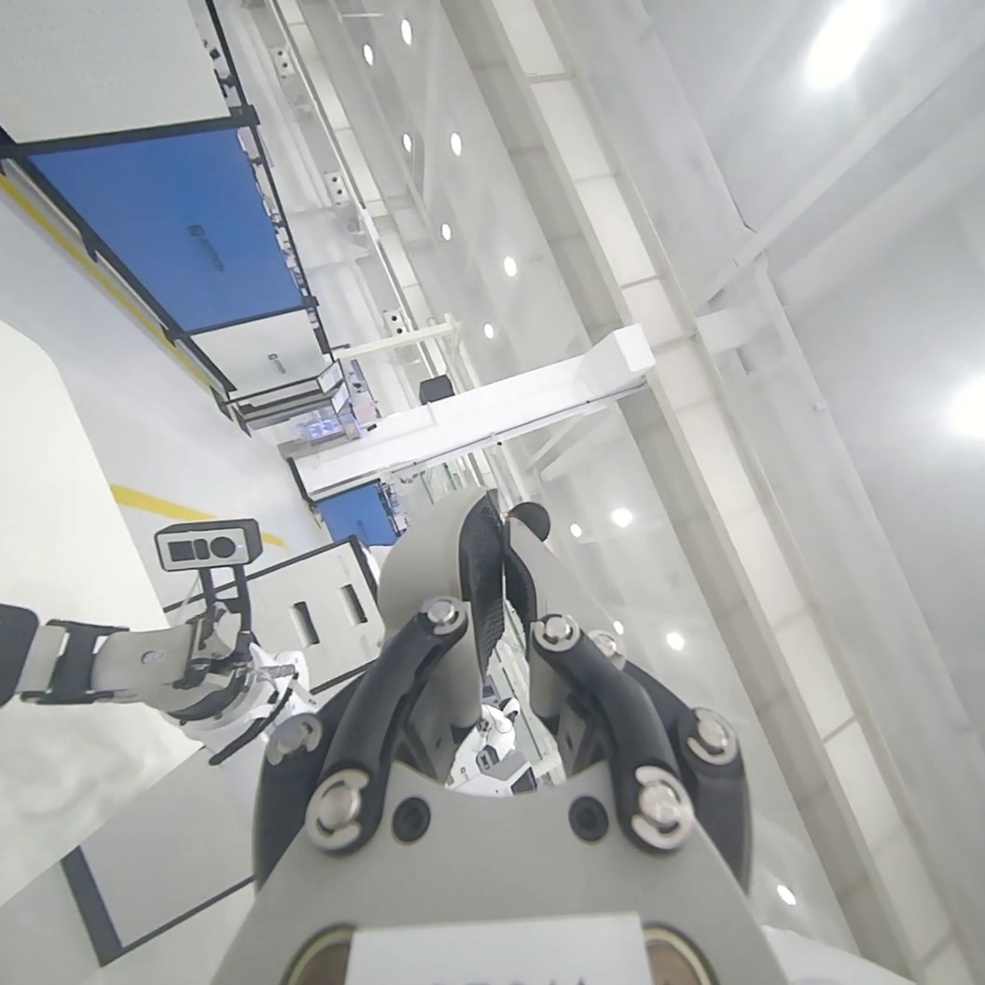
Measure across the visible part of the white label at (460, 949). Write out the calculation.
True span: about 3.3 cm
Opposite edges: (352, 949), (644, 949)
Span in pixels = 644 - 352 = 292 px
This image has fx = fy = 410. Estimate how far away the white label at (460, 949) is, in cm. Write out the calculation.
Depth = focal length * true span / span in pixels = 410 * 3.3 / 292 = 4.6 cm
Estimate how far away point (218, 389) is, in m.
2.800
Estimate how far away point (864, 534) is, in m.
2.426
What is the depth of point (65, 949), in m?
0.807
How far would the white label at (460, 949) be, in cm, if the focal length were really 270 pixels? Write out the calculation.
Depth = focal length * true span / span in pixels = 270 * 3.3 / 292 = 3.1 cm
